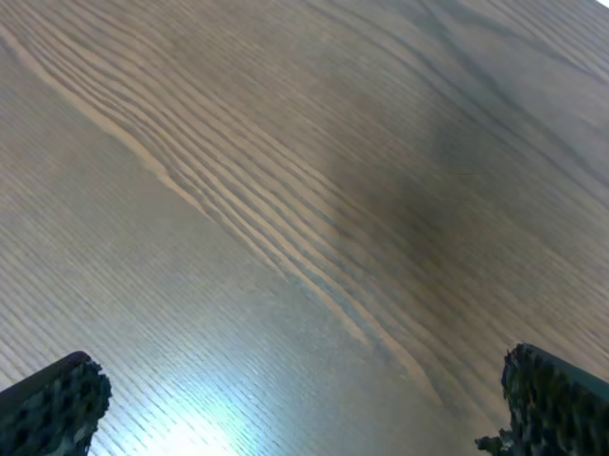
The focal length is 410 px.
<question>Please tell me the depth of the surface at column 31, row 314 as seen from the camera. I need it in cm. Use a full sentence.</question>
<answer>Looking through the camera, the surface at column 31, row 314 is about 29.3 cm away.</answer>
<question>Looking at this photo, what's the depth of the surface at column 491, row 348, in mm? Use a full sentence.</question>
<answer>The surface at column 491, row 348 appears at a camera distance of 291 mm.</answer>
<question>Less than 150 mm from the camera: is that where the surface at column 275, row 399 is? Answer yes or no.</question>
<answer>no</answer>
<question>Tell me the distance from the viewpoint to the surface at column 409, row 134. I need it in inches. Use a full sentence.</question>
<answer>From the lens, the surface at column 409, row 134 is about 12.8 in away.</answer>
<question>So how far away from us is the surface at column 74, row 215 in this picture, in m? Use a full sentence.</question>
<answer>Seen from the camera, the surface at column 74, row 215 lies at a depth of 0.308 m.</answer>
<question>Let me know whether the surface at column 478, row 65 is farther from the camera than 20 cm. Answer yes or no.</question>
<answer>yes</answer>
